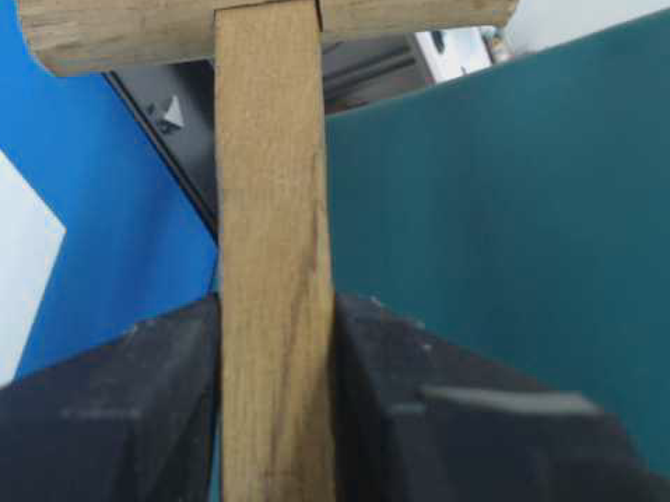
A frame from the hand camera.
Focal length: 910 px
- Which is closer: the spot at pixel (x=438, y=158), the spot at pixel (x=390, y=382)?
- the spot at pixel (x=390, y=382)
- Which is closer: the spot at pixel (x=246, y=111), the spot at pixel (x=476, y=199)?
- the spot at pixel (x=246, y=111)
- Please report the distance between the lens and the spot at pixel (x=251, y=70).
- around 154 mm
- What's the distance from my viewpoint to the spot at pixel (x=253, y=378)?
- around 137 mm
